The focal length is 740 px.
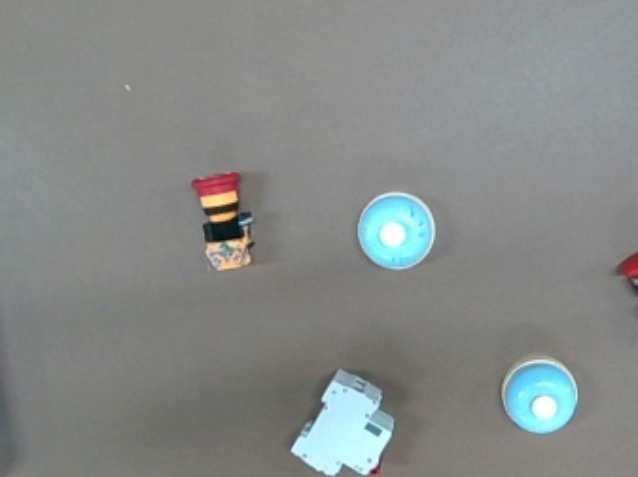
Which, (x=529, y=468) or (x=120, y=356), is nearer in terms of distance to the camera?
(x=529, y=468)

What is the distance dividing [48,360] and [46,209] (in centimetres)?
13.5

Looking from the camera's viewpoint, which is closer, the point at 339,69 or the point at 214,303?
the point at 339,69

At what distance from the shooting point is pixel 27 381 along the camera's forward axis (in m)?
0.694

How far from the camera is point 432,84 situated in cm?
59.9

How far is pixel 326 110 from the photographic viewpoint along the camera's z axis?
61.8 centimetres

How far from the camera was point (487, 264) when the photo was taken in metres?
0.608

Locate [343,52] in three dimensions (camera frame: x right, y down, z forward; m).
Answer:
(0.022, -0.153, 0.609)

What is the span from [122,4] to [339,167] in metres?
0.223

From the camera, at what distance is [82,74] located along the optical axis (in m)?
0.651

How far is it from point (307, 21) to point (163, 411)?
1.184ft

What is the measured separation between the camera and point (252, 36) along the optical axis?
0.622 m

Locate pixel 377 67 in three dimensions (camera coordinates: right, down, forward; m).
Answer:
(0.050, -0.141, 0.606)

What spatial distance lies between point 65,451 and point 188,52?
373 mm

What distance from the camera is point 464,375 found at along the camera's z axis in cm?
62.3

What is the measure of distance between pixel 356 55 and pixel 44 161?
28.2 centimetres

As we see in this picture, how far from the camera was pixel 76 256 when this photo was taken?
672mm

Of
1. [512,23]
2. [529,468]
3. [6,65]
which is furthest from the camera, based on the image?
[6,65]

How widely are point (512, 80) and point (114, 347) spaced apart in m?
0.413

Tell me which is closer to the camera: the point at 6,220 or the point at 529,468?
the point at 529,468

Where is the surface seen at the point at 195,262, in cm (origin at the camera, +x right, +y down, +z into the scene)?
(-10.3, 2.1, 65.3)

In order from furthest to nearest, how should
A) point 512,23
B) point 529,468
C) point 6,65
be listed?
point 6,65, point 529,468, point 512,23

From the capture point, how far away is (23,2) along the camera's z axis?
65.3 centimetres
